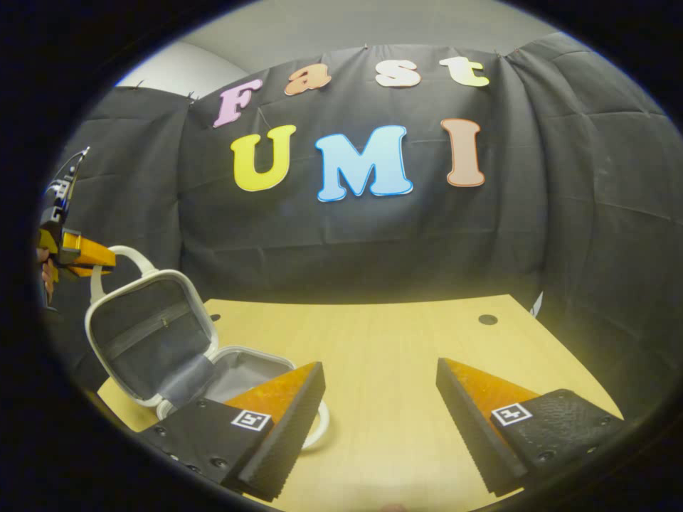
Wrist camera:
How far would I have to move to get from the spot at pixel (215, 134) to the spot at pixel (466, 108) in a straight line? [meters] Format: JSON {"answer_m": 1.178}
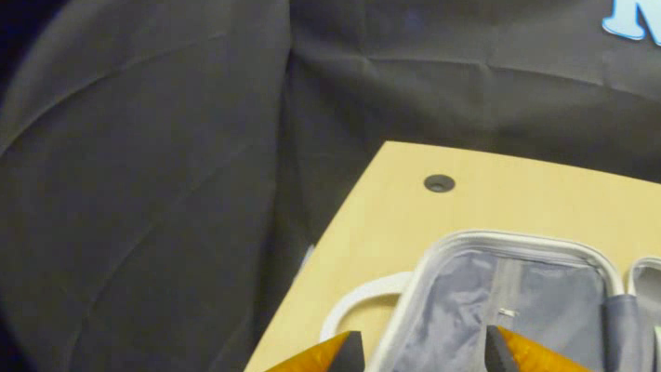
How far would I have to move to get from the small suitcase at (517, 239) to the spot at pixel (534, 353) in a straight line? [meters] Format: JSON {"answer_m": 0.237}
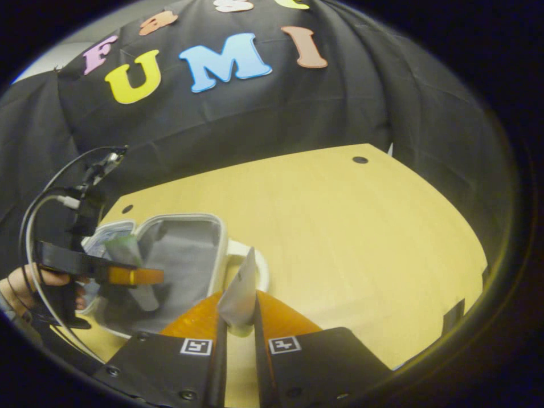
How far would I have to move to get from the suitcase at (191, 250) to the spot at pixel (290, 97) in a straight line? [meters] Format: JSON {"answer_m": 0.742}
